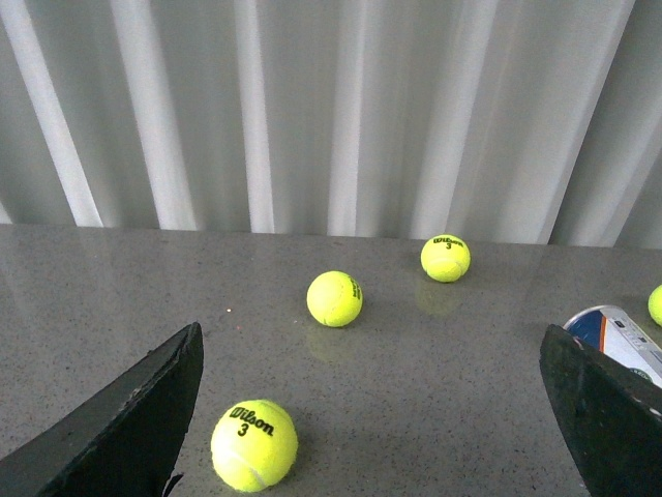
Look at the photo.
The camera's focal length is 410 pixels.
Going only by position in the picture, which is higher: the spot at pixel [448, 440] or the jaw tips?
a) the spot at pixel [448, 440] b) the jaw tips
b) the jaw tips
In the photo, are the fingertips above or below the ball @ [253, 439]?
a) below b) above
b) above
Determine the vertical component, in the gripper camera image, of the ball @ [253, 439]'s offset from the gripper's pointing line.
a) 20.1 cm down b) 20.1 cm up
a) 20.1 cm down
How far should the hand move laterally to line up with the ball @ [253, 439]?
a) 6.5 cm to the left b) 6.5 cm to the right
a) 6.5 cm to the left
